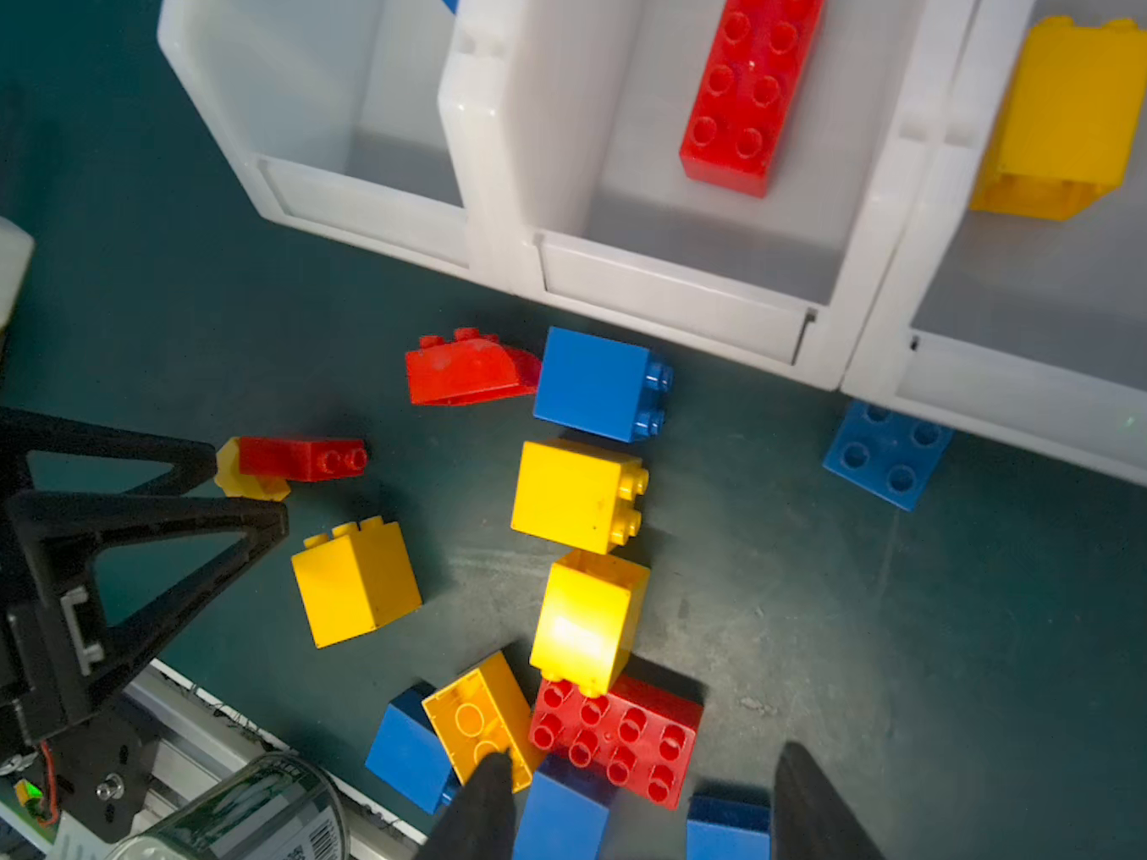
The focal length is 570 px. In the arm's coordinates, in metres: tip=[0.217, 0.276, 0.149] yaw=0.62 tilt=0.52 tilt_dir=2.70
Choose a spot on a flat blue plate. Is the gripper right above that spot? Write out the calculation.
Flat blue plate: at (885, 451)
Where the gripper would land: (717, 585)
Error right in the image ≈ 0.058 m
Error up in the image ≈ 0.051 m
Image right, in the arm's axes = (cos(yaw), sin(yaw)) = (cos(0.62), sin(0.62)) = (0.814, 0.581)
Image up, in the arm's axes = (-sin(yaw), cos(yaw)) = (-0.581, 0.814)
Move = error right × image right + error up × image up = 0.058 × (0.814, 0.581) + 0.051 × (-0.581, 0.814) = (0.018, 0.075) m
Goal = tip + move = (0.217, 0.276) + (0.018, 0.075) = (0.235, 0.351) m
Distance to move = √(0.018² + 0.075²) = 0.077 m
Lined up (within 0.02 m)? 0.077 ≥ 0.02, so no
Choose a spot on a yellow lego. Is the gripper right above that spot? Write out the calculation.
Yellow lego: at (1066, 120)
Where the gripper would land: (717, 585)
Error right in the image ≈ 0.103 m
Error up in the image ≈ 0.139 m
Image right, in the arm's axes = (cos(yaw), sin(yaw)) = (cos(0.62), sin(0.62)) = (0.814, 0.581)
Image up, in the arm's axes = (-sin(yaw), cos(yaw)) = (-0.581, 0.814)
Move = error right × image right + error up × image up = 0.103 × (0.814, 0.581) + 0.139 × (-0.581, 0.814) = (0.003, 0.173) m
Goal = tip + move = (0.217, 0.276) + (0.003, 0.173) = (0.220, 0.449) m
Distance to move = √(0.003² + 0.173²) = 0.173 m
Lined up (within 0.02 m)? 0.173 ≥ 0.02, so no
